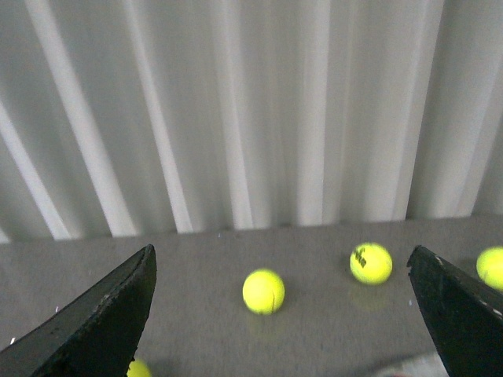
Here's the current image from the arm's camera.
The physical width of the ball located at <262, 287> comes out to 2.6 inches.
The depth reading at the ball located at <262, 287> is 18.7 inches.
